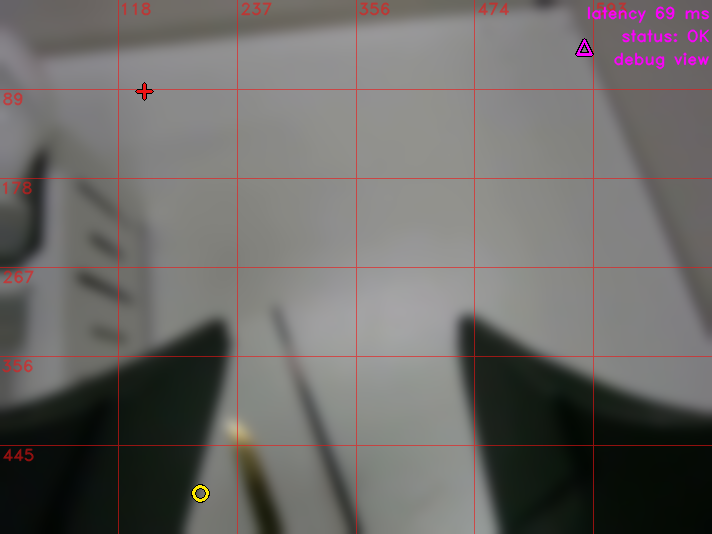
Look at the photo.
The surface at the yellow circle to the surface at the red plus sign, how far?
36.6 centimeters
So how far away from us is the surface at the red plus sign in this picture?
42.3 centimeters
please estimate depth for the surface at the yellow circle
33.3 centimeters
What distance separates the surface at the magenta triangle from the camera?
48.8 centimeters
